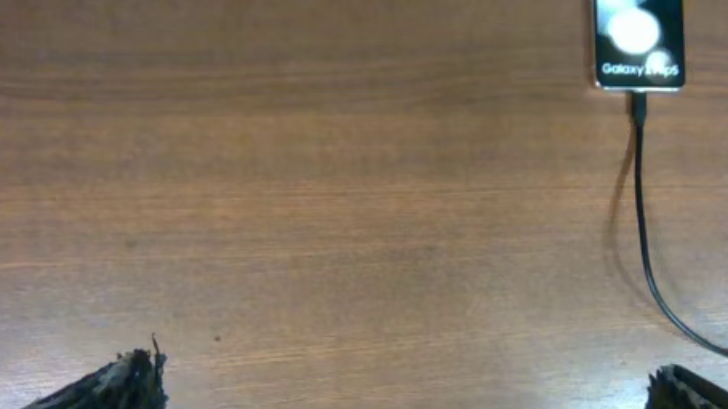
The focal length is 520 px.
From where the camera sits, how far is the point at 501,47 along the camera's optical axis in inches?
14.50

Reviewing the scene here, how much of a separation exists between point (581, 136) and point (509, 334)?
153 millimetres

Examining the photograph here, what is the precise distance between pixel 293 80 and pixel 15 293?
0.741 feet

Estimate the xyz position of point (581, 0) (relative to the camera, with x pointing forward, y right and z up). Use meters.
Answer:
(0.371, 0.162, 0.152)

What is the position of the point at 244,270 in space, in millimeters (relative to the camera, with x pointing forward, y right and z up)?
(358, -79, -45)

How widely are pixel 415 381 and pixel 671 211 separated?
22.6 centimetres

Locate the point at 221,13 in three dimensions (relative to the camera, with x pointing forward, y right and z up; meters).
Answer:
(0.366, -0.096, 0.131)

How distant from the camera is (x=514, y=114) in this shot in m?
0.37

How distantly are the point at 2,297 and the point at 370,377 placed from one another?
242mm

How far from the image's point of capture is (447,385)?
0.36 metres

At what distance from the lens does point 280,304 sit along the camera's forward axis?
0.36m

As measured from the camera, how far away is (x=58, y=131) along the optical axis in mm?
360

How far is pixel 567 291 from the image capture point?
0.36m

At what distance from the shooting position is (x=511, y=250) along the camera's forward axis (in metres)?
0.36

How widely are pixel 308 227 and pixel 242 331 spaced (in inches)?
3.21

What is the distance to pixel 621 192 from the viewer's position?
1.198ft

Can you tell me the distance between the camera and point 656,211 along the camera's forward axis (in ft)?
1.20

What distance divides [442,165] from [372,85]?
0.07 m
